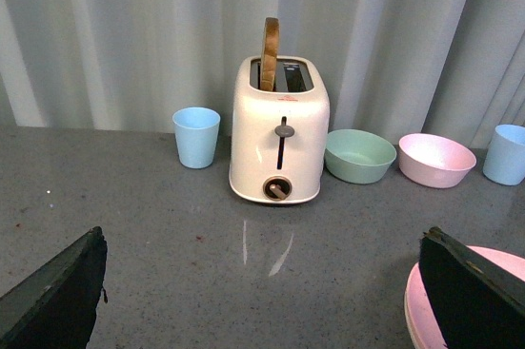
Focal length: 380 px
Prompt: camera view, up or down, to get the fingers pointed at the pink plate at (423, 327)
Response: Down

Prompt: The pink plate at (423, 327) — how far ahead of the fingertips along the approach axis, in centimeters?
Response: ~16.7cm

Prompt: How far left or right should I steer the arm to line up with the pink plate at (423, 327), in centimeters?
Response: 18.9cm right

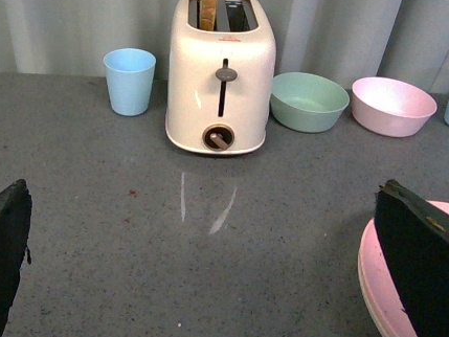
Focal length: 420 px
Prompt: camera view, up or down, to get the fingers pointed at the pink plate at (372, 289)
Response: Down

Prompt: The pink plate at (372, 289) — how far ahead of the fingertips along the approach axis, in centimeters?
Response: ~16.1cm

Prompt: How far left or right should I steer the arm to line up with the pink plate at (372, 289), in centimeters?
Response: 17.7cm right

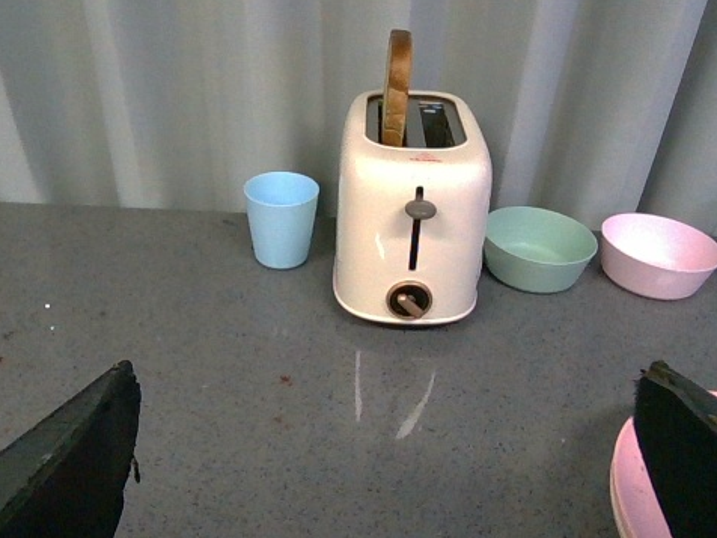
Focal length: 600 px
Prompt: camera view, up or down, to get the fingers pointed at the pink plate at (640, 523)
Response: Down

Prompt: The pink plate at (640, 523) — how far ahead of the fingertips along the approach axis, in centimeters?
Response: ~16.6cm

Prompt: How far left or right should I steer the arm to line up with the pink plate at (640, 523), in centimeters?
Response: 18.9cm right

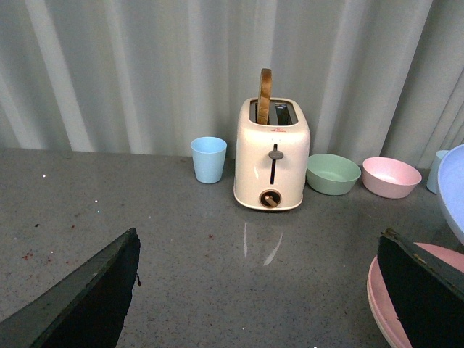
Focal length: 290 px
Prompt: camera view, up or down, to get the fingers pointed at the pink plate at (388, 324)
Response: Down

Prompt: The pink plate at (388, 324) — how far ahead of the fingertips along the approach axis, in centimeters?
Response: ~14.2cm

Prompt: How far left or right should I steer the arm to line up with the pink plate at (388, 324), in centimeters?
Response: 18.9cm right

